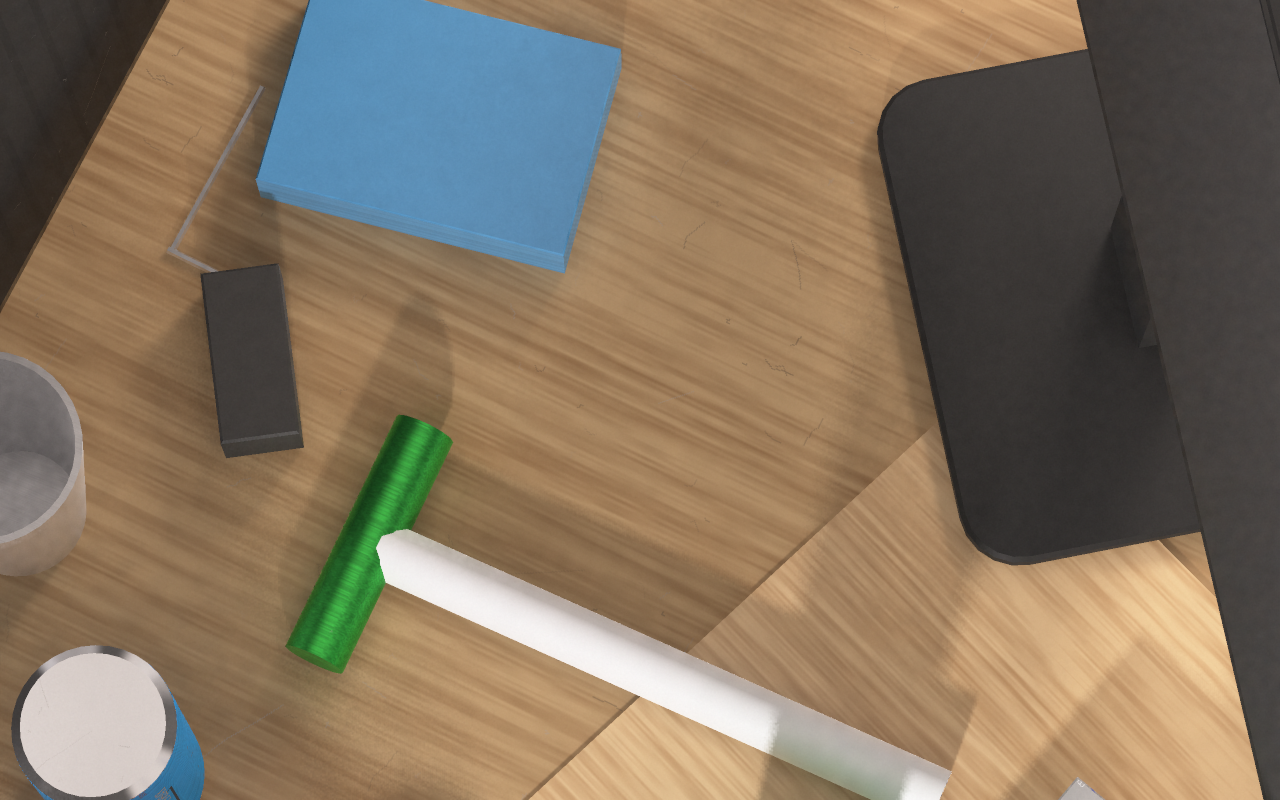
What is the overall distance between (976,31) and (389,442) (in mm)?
320

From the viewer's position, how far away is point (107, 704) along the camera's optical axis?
1797 millimetres

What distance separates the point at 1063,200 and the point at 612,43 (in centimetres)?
21.1

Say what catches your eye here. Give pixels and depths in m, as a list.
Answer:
- box (441, 126): 1.956 m
- hammer (566, 631): 1.901 m

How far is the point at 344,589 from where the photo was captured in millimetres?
1905

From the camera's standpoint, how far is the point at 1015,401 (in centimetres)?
194.1

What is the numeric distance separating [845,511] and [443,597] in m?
0.177

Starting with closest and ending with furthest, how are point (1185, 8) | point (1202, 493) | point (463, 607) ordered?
point (1185, 8) < point (1202, 493) < point (463, 607)

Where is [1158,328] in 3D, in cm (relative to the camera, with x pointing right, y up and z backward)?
(20.9, 2.9, -182.2)

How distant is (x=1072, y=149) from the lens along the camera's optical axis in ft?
6.461

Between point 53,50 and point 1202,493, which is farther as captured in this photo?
point 53,50

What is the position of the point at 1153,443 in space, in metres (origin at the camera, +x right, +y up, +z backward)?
(0.220, -0.019, -1.936)

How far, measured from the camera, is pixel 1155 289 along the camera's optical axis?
181.1 centimetres

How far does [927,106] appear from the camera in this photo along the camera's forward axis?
77.74 inches

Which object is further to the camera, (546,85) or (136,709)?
(546,85)

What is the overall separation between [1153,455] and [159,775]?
451 mm

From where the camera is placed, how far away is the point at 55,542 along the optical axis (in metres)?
1.886

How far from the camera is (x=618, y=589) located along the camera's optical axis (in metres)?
1.933
